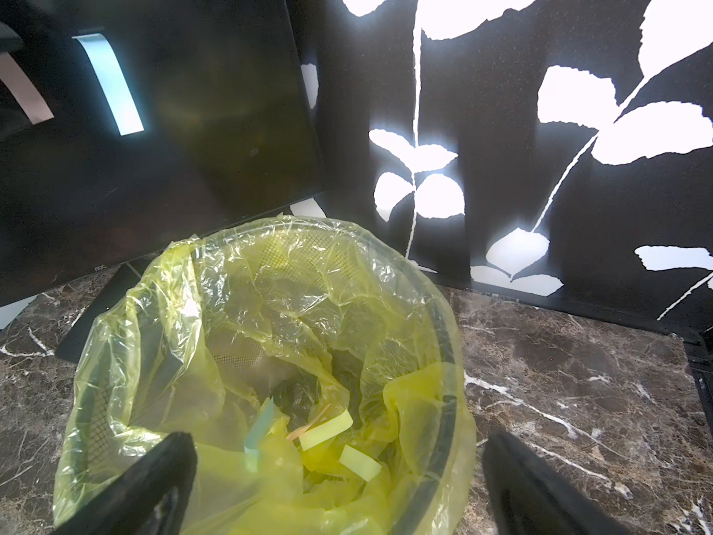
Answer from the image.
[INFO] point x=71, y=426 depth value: 6 in.
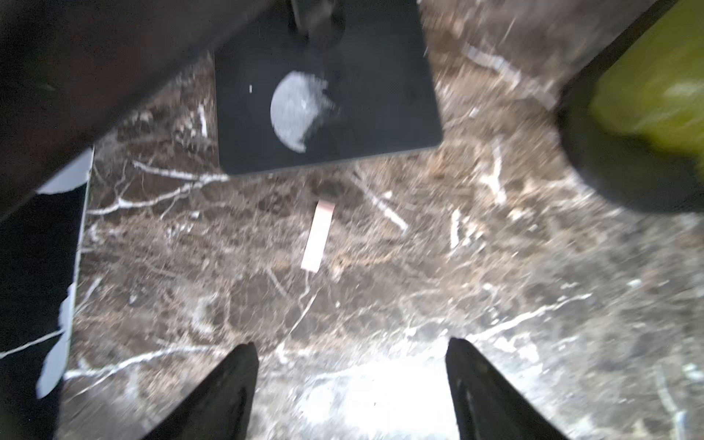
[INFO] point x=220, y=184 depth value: 11 in.
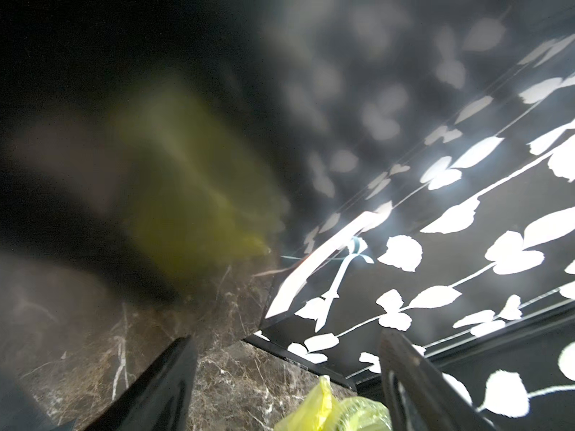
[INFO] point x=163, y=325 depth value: 17 in.
